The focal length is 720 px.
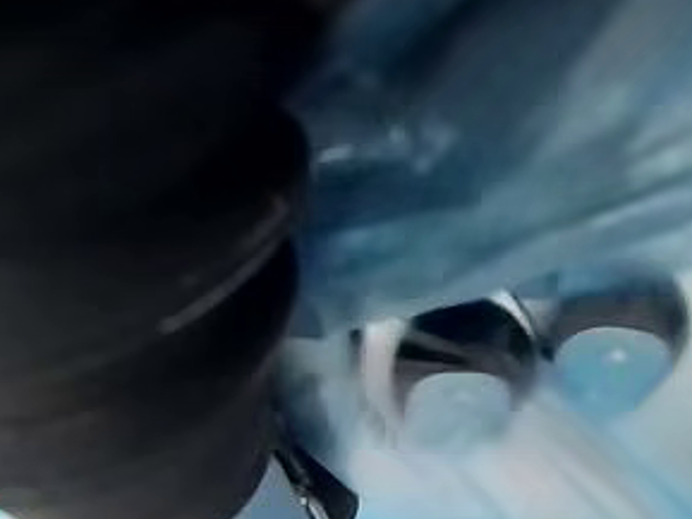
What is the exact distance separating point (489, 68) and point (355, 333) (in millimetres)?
48

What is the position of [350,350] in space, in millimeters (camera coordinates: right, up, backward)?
(1, -14, -112)

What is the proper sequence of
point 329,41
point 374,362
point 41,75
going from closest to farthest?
point 41,75, point 329,41, point 374,362

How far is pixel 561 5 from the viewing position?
0.07 meters

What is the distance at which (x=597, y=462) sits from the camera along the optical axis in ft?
0.39

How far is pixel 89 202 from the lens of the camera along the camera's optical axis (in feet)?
0.15

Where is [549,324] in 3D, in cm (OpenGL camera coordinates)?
(2.9, -0.9, -10.3)

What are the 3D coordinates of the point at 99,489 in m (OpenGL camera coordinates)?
(-0.021, -0.020, -0.061)

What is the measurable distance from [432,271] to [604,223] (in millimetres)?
22

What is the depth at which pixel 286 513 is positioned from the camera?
8.7 centimetres

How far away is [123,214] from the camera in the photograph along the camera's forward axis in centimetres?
4.8

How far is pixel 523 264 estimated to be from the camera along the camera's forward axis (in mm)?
97

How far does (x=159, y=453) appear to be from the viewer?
0.202 feet

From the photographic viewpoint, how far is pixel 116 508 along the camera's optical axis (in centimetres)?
6.4

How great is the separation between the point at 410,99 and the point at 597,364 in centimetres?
5.3

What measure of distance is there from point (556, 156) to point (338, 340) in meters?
0.04

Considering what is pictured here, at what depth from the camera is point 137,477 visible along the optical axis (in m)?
0.06

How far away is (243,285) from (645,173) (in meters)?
0.05

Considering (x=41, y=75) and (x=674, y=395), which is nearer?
(x=41, y=75)

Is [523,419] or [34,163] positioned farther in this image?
[523,419]

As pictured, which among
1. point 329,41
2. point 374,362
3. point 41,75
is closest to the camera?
point 41,75

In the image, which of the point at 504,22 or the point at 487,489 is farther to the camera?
the point at 487,489
